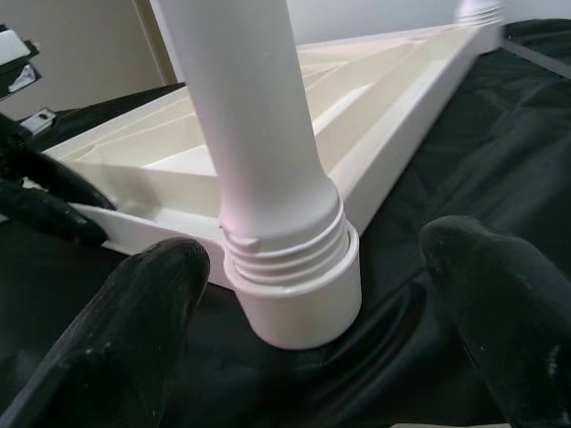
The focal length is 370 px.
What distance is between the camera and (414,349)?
14.0 centimetres

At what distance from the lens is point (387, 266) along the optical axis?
17.4 cm

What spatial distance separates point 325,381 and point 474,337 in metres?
0.074

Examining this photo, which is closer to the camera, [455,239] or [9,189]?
[455,239]

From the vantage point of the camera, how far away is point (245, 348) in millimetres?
149

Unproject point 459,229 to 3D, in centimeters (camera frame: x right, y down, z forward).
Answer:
(4.1, 0.4, 8.7)

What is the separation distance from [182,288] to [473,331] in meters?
0.063

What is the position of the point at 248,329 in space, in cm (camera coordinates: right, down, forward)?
(-1.5, 4.9, 15.8)

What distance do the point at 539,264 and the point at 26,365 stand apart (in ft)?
0.678

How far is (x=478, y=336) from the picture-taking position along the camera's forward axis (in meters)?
0.077

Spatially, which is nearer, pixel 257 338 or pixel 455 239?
pixel 455 239

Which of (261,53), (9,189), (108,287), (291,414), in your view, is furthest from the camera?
(9,189)

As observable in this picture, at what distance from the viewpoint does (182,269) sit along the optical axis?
8.3cm

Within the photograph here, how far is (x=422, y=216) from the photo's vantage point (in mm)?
201

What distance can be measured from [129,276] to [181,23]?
0.065m

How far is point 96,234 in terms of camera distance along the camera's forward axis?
0.231 meters

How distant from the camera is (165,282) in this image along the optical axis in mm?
75

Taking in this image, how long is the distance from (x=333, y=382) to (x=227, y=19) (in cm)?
12.5

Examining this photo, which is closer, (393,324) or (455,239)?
(455,239)

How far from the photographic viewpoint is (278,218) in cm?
11.8

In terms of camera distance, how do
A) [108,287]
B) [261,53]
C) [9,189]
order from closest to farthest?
1. [108,287]
2. [261,53]
3. [9,189]

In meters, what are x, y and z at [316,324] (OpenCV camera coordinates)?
(0.011, 0.041, 0.137)

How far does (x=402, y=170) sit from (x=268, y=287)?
5.83 inches
